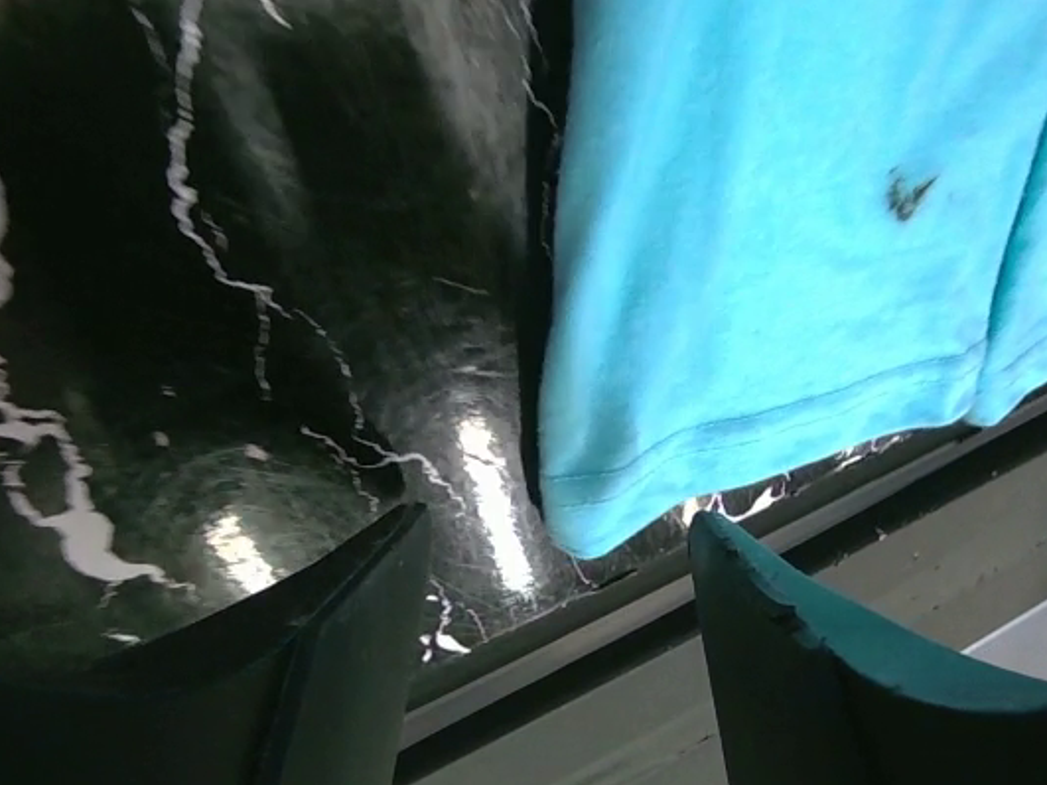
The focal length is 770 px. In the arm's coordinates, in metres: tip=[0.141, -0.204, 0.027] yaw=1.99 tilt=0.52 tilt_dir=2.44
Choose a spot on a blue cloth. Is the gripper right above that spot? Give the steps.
Blue cloth: at (878, 190)
Going straight down, the gripper lands at: (518, 467)
Offset right in the image: about 0.078 m
Offset up in the image: about 0.050 m
Image right, in the arm's axes = (cos(yaw), sin(yaw)) = (cos(1.99), sin(1.99)) = (-0.407, 0.913)
Image up, in the arm's axes = (-sin(yaw), cos(yaw)) = (-0.913, -0.407)
Move = offset right * image right + offset up * image up = 0.078 * (-0.407, 0.913) + 0.050 * (-0.913, -0.407) = (-0.077, 0.051) m
New position = tip + move = (0.141, -0.204) + (-0.077, 0.051) = (0.064, -0.153) m
Length of the move = sqrt((-0.077)^2 + 0.051^2) = 0.092 m
Lined up (within 0.02 m)? 0.092 >= 0.02, so no
